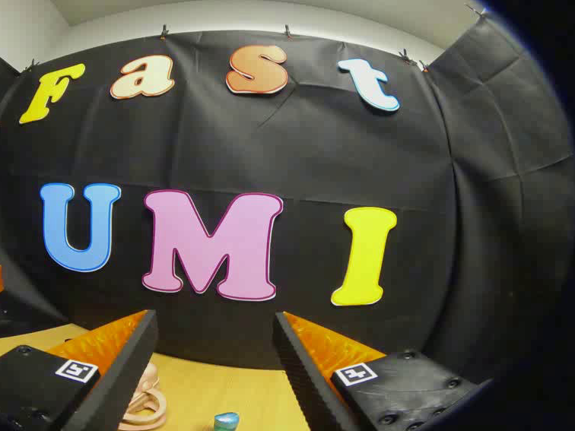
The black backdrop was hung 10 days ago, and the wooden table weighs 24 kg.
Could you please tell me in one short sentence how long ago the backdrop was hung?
The backdrop was hung 10 days ago.
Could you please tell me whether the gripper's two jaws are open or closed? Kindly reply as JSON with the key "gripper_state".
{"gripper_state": "open"}
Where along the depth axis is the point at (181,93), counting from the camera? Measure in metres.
about 0.631m
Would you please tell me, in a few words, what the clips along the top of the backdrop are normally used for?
Holding fabric or sheets in place
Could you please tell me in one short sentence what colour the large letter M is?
The letter M is pink.
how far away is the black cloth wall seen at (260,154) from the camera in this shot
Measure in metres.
about 0.639m
